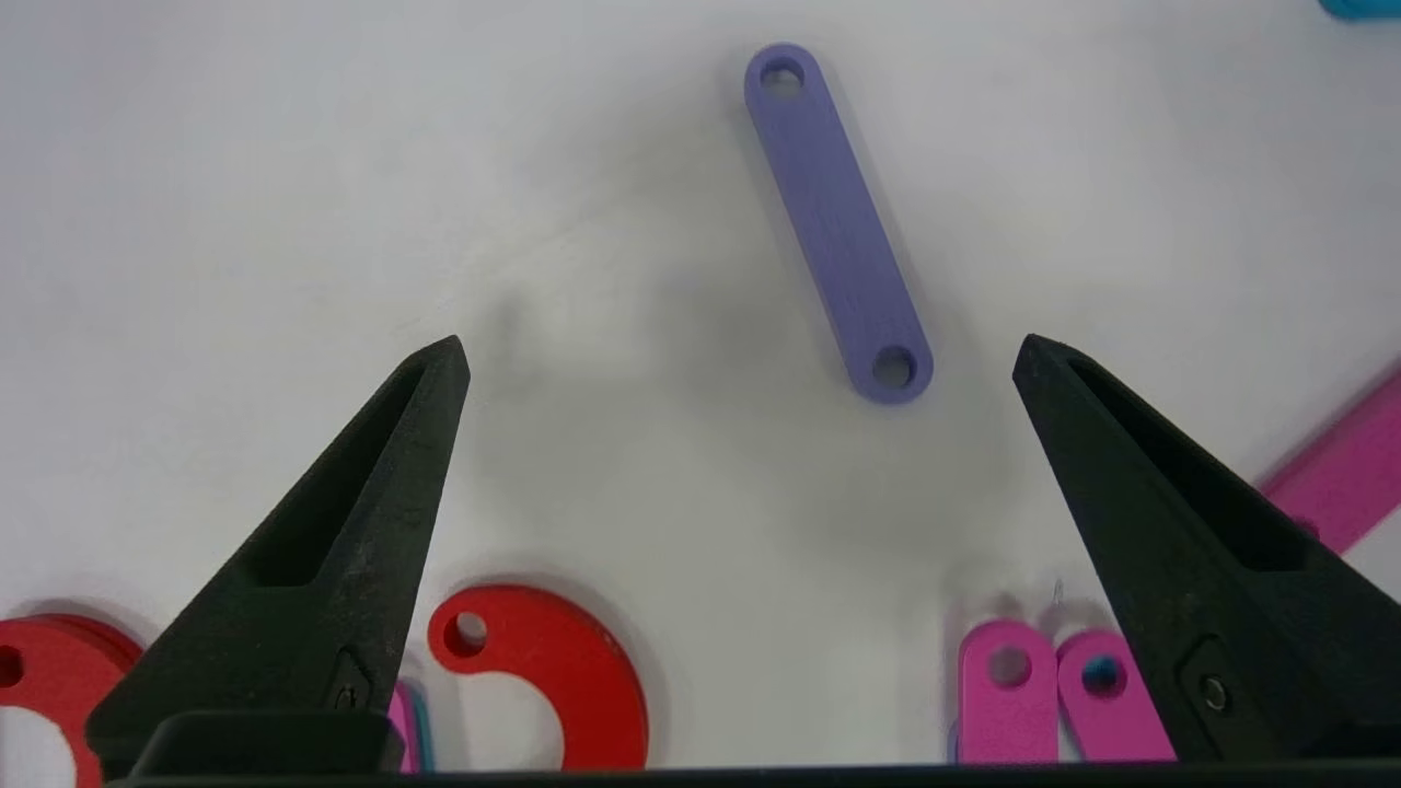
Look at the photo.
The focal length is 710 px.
1. After mirroring the image left-to-right, which would appear higher, the purple strip or the red C-curve?
the purple strip
2. Reading the image line by line, starting at the top like a page of text, which of the purple strip or the red C-curve comes earlier?
the purple strip
3. Is the red C-curve's pixel column index in the image lower than the purple strip's?
yes
4. In the camera image, the red C-curve is present on which side of the purple strip: right or left?
left
